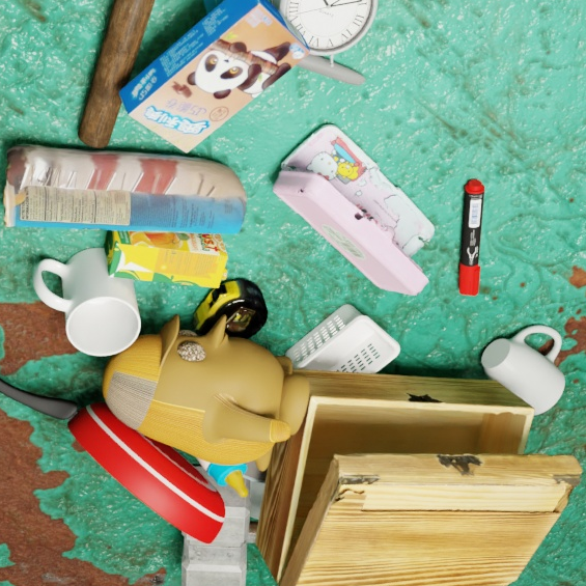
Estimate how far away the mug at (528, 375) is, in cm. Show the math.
Edges: (536, 325), (536, 415)
Actual size across the line of sight ≈ 11.2 cm
Size in the image = 415 − 325 = 90 px
Focal length ≈ 950 px
Depth = focal length × actual size ÷ size in the image = 950 × 11.2 ÷ 90 = 118.2 cm
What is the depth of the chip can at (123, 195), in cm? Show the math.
Edges: (5, 184), (245, 195)
Actual size across the line of sight ≈ 23.2 cm
Size in the image = √((245 − 5)² + (195 − 184)²) = 240 px
Depth = focal length × actual size ÷ size in the image = 950 × 23.2 ÷ 240 = 91.8 cm
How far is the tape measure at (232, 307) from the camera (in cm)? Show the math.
Edges: (194, 313), (268, 313)
Actual size across the line of sight ≈ 8.2 cm
Size in the image = 268 − 194 = 74 px
Depth = focal length × actual size ÷ size in the image = 950 × 8.2 ÷ 74 = 105.3 cm
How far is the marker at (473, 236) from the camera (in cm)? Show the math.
Edges: (473, 179), (468, 295)
Actual size across the line of sight ≈ 13.0 cm
Size in the image = √((473 − 468)² + (295 − 179)²) = 116 px
Depth = focal length × actual size ÷ size in the image = 950 × 13.0 ÷ 116 = 106.5 cm
